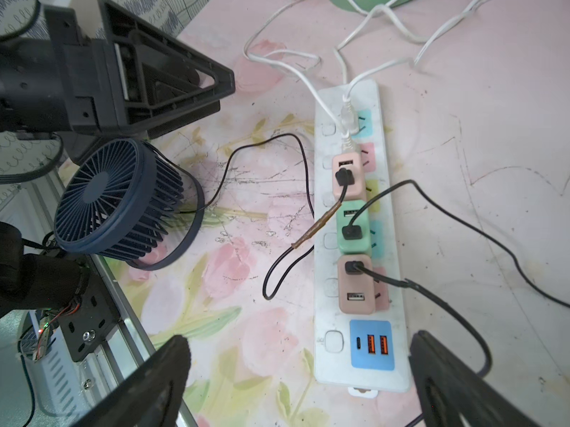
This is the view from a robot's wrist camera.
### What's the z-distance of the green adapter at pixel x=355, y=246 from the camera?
Its depth is about 194 mm.

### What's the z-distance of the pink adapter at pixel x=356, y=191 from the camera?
Its depth is about 208 mm.

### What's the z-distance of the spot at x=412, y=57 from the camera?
Its depth is about 320 mm.

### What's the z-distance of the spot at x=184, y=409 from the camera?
Its depth is about 262 mm.

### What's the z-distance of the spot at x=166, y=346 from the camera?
Its depth is about 89 mm.

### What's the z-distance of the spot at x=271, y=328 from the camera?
Its depth is about 262 mm.

